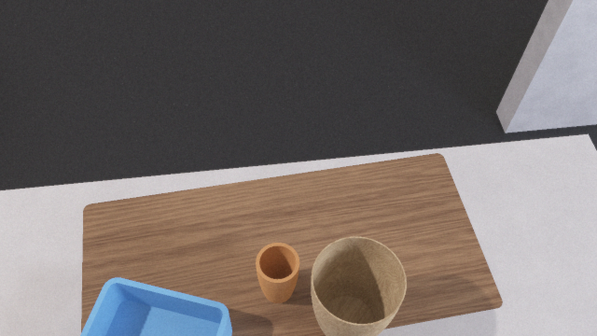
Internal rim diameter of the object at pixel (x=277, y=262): 38 millimeters
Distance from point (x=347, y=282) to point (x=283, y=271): 73 millimeters
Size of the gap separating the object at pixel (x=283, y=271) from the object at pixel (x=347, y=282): 20 millimeters
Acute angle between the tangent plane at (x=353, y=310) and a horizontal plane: 0 deg
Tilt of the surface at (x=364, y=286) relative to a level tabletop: 78 deg
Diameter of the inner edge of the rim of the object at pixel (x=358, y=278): 86 millimeters
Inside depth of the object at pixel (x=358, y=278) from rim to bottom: 111 millimeters
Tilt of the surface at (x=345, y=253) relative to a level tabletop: 86 deg
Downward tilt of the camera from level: 55 deg
